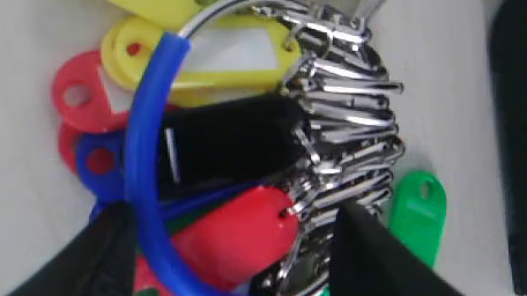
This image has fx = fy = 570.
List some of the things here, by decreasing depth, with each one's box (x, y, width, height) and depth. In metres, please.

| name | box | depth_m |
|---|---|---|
| green key tag | [389, 171, 58, 96] | 0.189 |
| metal key ring | [282, 21, 24, 30] | 0.153 |
| yellow key tag | [114, 15, 186, 79] | 0.144 |
| red key tag | [58, 123, 24, 50] | 0.142 |
| red key tag | [51, 51, 82, 82] | 0.140 |

